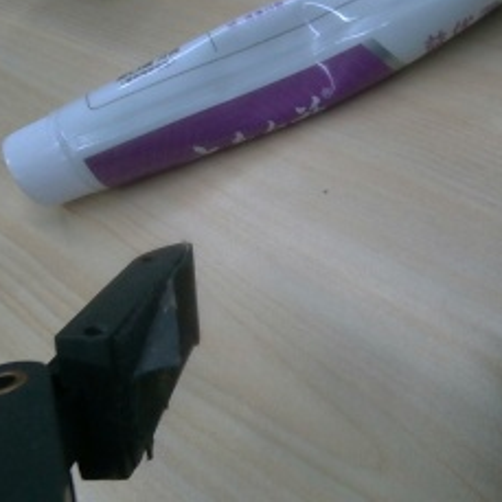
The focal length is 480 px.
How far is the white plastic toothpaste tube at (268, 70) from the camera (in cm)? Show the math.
Actual span ≈ 3.7 cm
Opposite edges: (246, 17), (290, 124)
Apparent span = sqrt((290 - 246)^2 + (124 - 17)^2) = 116 px
Distance from the camera = focal length * actual span / apparent span = 480 * 3.7 / 116 = 15.3 cm
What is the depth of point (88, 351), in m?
0.063
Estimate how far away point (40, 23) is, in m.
0.240
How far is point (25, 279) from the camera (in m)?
0.163
